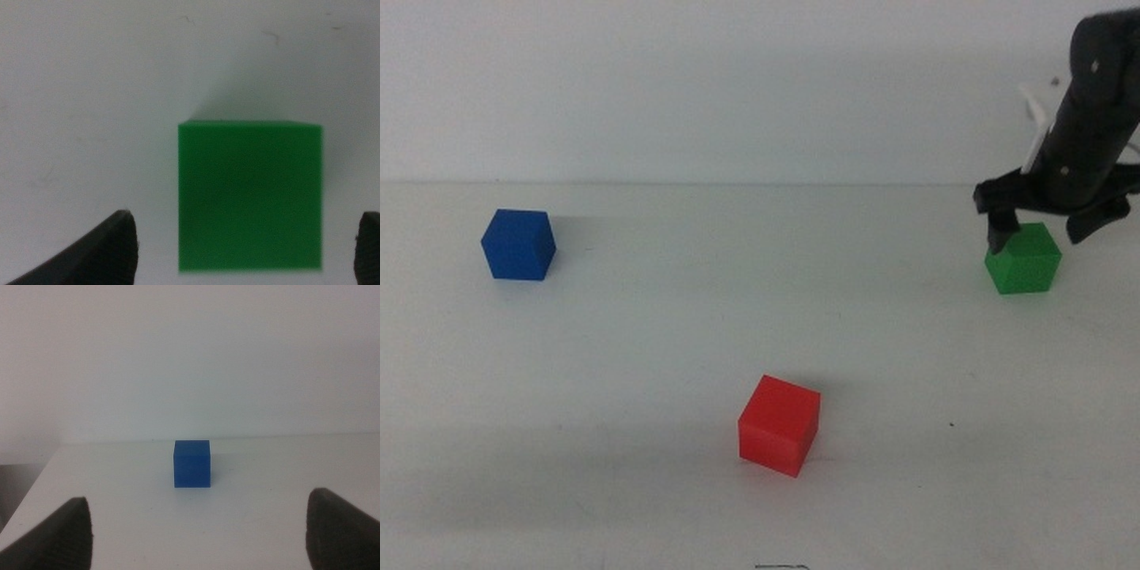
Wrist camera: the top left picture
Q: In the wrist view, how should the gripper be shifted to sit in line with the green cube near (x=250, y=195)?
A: Move 2mm to the right and 4mm up to align with the green cube near (x=250, y=195).
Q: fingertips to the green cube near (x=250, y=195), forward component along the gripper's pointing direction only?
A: I'd say 20mm.
